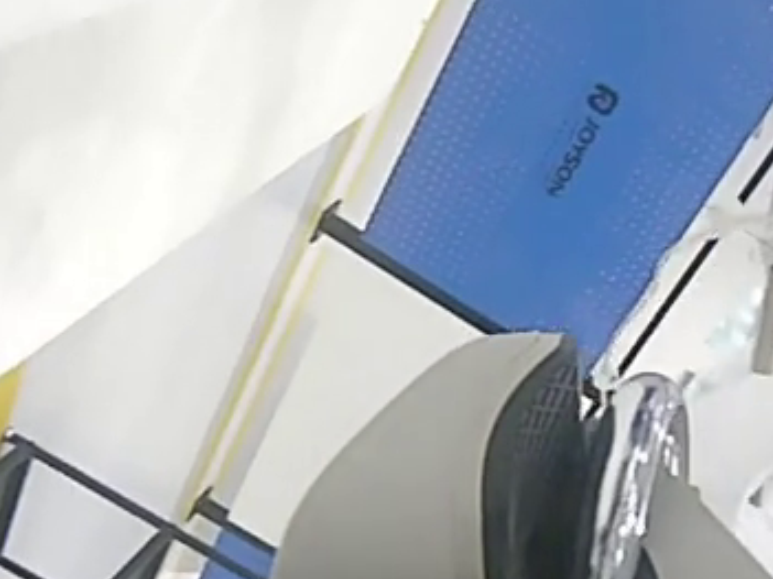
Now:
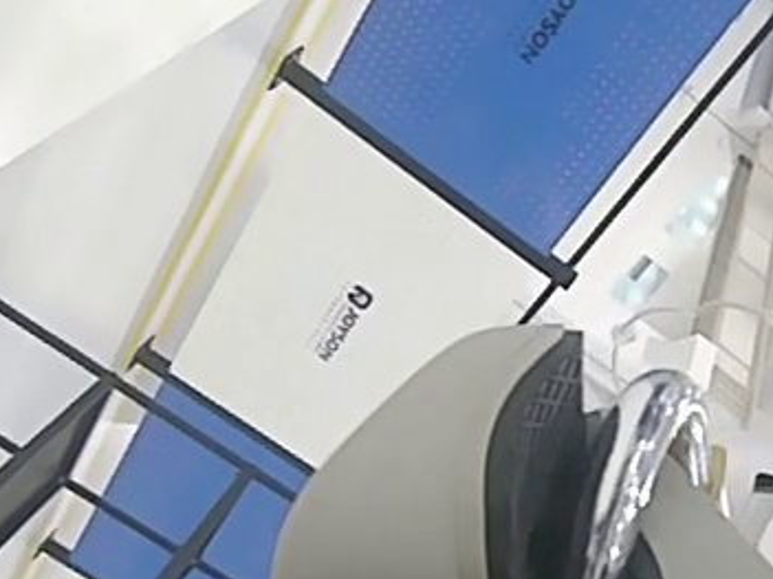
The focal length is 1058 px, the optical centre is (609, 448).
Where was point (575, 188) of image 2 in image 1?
[609, 309]
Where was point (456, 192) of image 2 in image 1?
[496, 324]
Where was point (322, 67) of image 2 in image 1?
[359, 217]
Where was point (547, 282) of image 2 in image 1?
hidden
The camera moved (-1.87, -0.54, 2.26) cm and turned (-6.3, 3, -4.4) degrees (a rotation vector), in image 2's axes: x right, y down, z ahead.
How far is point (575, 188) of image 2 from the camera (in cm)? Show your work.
Same point in image 1: (609, 309)
Lens distortion: small
Without the rotation = (609, 309) rotated by (6.3, -3, 4.4) degrees = (568, 187)
Disparity in x = 568 - 575 = -7 px, too small to triangulate
Depth ≈ 391.2 cm
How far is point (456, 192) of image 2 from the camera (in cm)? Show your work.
Same point in image 1: (496, 324)
Lens distortion: small
Without the rotation = (496, 324) rotated by (6.3, -3, 4.4) degrees = (451, 192)
Disparity in x = 451 - 456 = -5 px, too small to triangulate
Depth ≈ 403.5 cm
